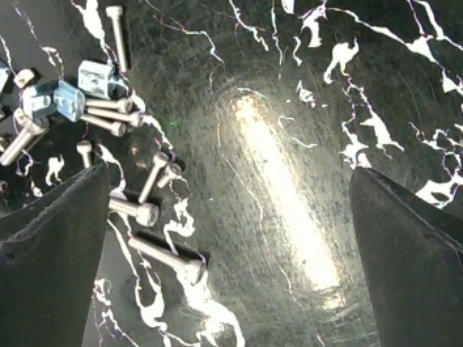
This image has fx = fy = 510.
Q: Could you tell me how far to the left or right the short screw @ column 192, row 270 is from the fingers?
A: Left: 21mm
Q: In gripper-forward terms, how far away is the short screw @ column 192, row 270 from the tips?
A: Roughly 37mm
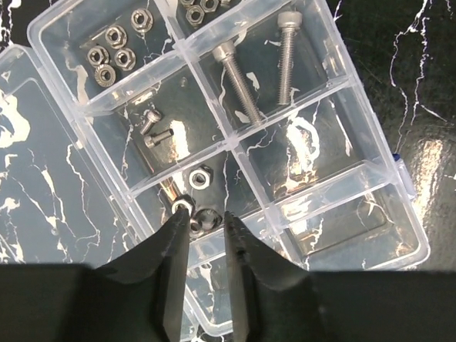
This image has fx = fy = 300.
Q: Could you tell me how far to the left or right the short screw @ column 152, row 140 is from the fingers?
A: Left: 35mm
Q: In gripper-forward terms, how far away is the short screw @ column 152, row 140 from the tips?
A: Roughly 59mm
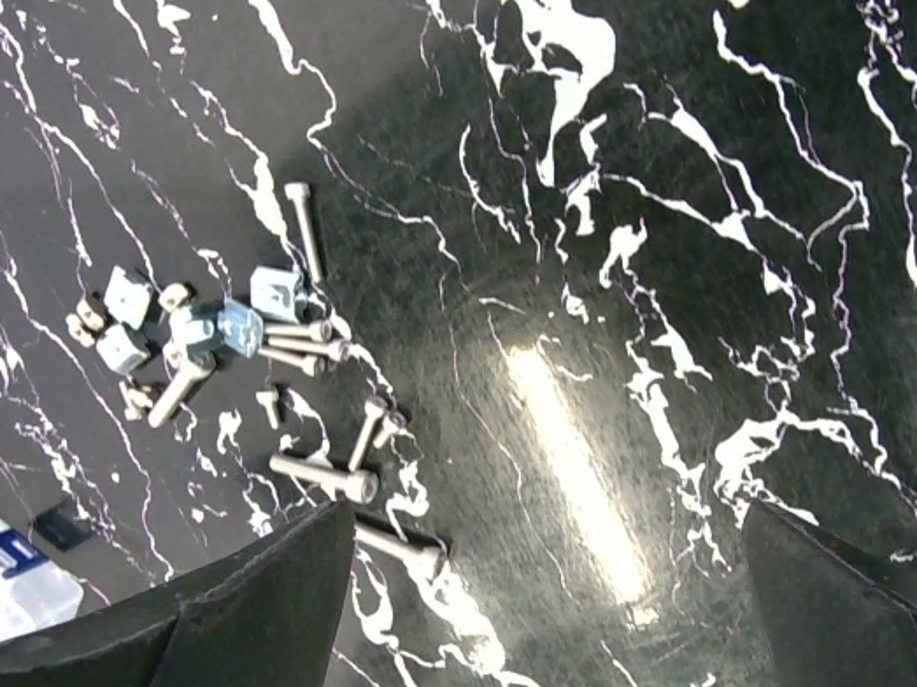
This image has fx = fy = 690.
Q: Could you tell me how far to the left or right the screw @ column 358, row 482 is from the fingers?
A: Left: 76mm
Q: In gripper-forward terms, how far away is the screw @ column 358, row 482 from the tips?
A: Roughly 79mm
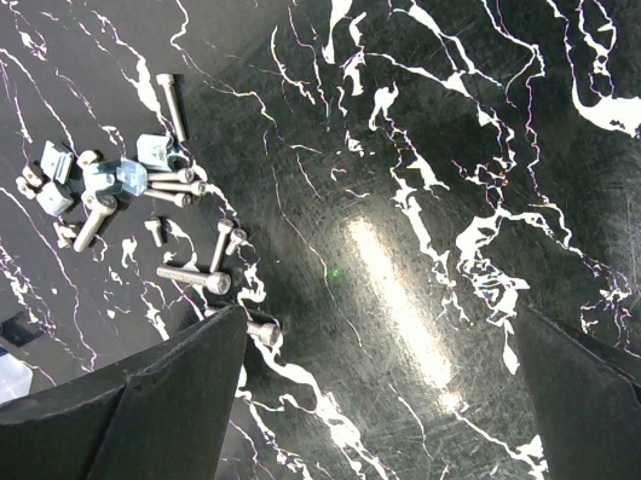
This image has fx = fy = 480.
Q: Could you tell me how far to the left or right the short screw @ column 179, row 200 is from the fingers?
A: Left: 113mm
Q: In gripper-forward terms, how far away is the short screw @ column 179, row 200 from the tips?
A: Roughly 115mm
